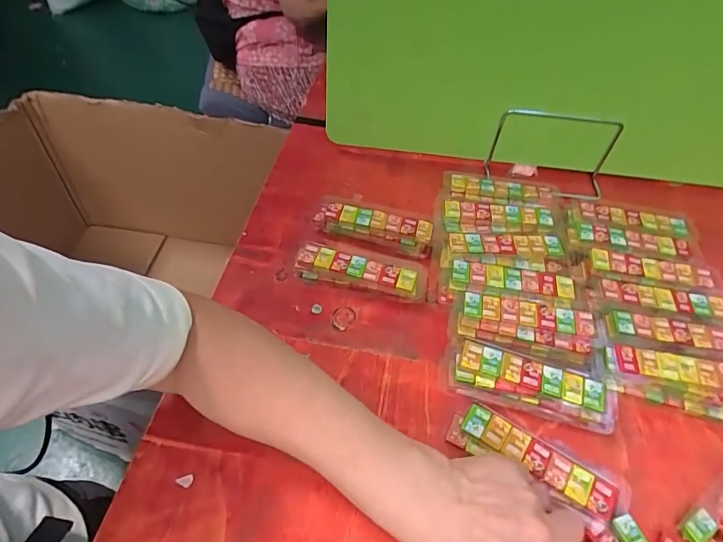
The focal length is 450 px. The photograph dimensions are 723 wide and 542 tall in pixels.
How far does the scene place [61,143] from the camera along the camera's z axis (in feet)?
2.71

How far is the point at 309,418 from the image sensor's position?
0.29 m

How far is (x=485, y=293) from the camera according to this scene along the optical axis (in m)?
0.43

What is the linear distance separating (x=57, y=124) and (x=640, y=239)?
3.032 feet

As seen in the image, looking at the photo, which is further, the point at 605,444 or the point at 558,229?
the point at 558,229

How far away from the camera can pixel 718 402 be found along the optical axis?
39.6 cm

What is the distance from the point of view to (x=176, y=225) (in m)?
0.96

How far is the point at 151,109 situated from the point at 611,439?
2.628 ft

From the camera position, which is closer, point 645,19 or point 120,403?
point 645,19

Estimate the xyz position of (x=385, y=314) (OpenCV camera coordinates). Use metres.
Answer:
(0.024, 0.044, 0.460)

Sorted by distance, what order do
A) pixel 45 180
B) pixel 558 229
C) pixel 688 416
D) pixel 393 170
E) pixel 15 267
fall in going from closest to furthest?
1. pixel 15 267
2. pixel 688 416
3. pixel 558 229
4. pixel 393 170
5. pixel 45 180

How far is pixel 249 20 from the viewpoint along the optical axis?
988 mm

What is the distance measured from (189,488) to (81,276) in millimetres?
179

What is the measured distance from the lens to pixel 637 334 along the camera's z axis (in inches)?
16.41

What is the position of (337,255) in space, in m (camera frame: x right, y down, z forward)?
(-0.024, -0.016, 0.465)

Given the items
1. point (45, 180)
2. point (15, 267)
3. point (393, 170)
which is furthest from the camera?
point (45, 180)

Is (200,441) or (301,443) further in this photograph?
(200,441)

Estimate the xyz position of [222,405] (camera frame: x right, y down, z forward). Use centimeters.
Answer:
(-9.5, 9.2, 30.9)

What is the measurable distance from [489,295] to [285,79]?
2.698 feet

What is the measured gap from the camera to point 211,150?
0.82 meters

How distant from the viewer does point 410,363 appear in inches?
16.57

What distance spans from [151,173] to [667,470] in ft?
2.96

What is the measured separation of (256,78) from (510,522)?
1031 mm
